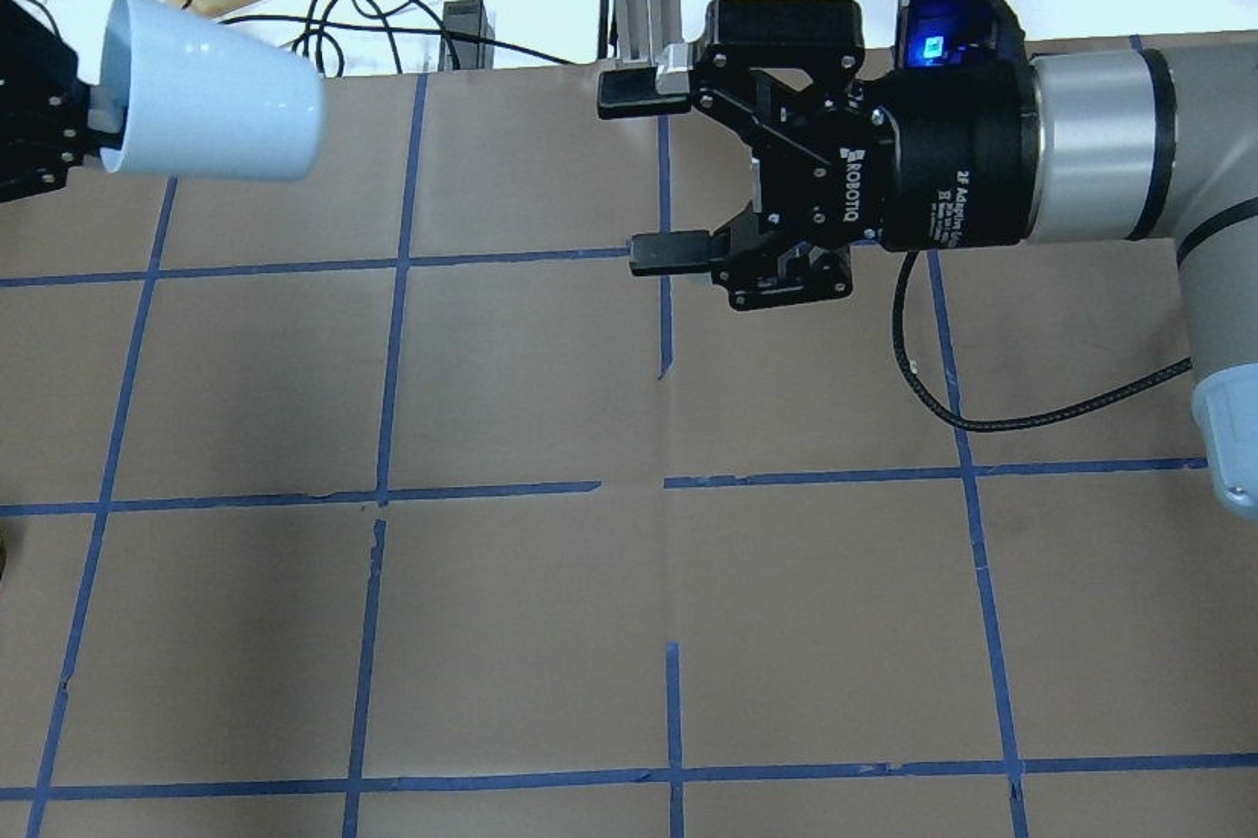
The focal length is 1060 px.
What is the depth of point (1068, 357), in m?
0.91
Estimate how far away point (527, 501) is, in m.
0.88
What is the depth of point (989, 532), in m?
0.85
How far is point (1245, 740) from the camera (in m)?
0.77
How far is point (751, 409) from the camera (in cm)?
90.7
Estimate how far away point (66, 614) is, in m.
0.87
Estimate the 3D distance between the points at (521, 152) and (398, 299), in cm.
19.9
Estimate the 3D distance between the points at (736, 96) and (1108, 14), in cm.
97.4
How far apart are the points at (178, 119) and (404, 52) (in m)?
0.85
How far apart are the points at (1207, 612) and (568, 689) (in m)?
0.49
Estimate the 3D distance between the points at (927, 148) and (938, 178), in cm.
1.2
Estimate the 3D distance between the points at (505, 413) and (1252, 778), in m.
0.64
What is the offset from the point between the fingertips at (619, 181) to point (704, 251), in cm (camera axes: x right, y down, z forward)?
3.9, 2.4, 3.1
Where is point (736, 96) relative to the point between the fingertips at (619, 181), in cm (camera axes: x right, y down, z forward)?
4.7, -1.7, -5.4
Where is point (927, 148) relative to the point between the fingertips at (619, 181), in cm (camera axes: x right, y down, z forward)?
12.2, 0.3, -5.3
